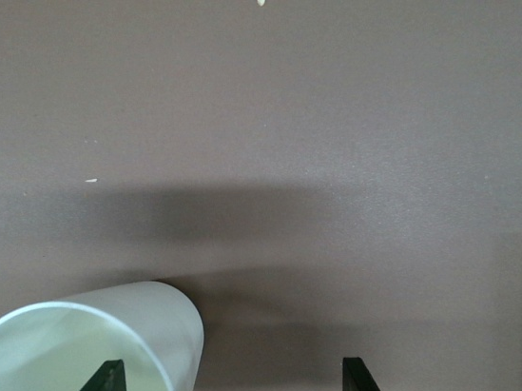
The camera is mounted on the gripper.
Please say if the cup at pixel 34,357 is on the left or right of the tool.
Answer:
I'm going with left.
